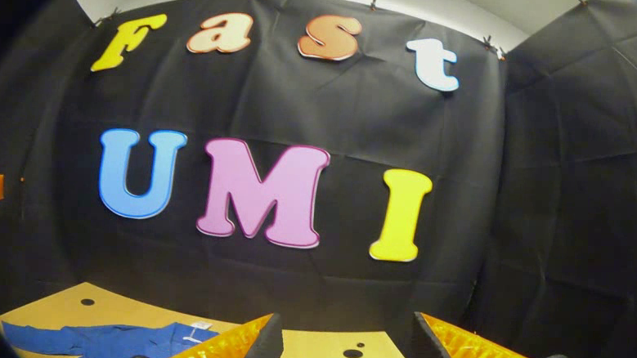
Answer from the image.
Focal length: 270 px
Q: Please report the distance between the lens and the surface at (343, 273). (Unit: metres) Digits only.
A: 0.707
Q: how far is the surface at (329, 238) from the surface at (257, 221) in real life
(Unit: metres) Digits only.
A: 0.209
Q: Quick check: how far is the surface at (281, 78) from the surface at (343, 273)? (Unit: metres) Digits only.
A: 0.679
Q: Which is the closer of the two, the surface at (446, 204) or the surface at (170, 328)?
A: surface at (170, 328)
Q: Depth estimate for the surface at (329, 238), please. (Unit: metres) Digits only.
A: 0.710
Q: Kindly provide the distance between the surface at (272, 266) and the surface at (446, 204). (Unit: metres) Digits only.
A: 0.569
Q: What distance is the surface at (257, 221) from the camera at? (Unit: metres) Digits only.
A: 0.693
